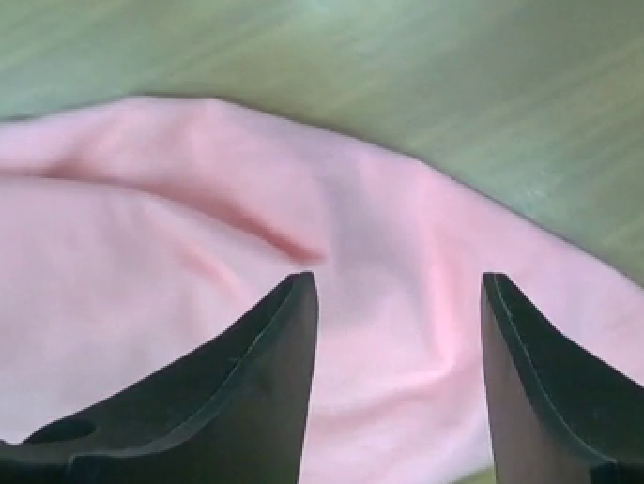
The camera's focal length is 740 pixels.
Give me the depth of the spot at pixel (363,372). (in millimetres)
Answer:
295 millimetres
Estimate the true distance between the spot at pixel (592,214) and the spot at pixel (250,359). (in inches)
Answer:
8.6 inches
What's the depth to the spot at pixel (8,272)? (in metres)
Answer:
0.278 metres
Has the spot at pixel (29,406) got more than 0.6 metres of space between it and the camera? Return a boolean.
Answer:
false
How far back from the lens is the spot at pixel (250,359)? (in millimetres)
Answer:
102 millimetres
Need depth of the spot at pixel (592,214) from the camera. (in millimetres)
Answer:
285 millimetres
